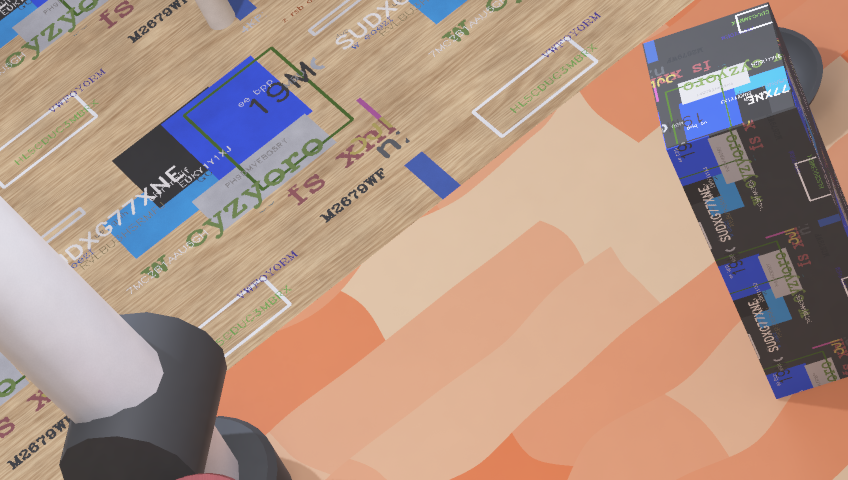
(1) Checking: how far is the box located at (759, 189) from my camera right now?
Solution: 1.74 m
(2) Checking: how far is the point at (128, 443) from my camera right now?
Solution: 1.82 m
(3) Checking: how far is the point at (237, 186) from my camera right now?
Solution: 3.28 m
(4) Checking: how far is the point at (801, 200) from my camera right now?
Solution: 1.75 m
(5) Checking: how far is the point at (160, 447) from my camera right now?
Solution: 1.82 m
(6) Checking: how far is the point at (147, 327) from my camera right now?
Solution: 1.86 m
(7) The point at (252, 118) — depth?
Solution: 3.33 m
